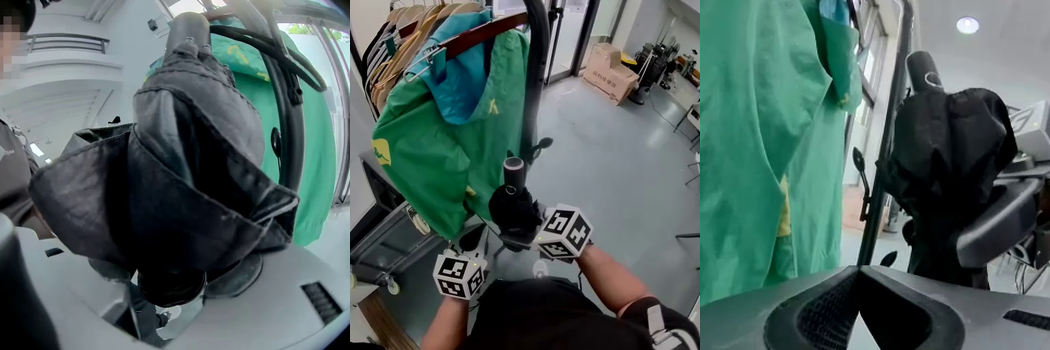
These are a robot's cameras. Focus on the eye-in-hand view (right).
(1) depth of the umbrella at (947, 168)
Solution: 4.0 inches
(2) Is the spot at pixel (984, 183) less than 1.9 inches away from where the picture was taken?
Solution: no
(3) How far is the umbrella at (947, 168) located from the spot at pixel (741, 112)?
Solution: 4.8 inches
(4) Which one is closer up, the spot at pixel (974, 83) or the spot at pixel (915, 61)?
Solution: the spot at pixel (915, 61)
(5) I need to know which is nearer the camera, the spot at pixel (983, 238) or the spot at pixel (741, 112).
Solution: the spot at pixel (741, 112)
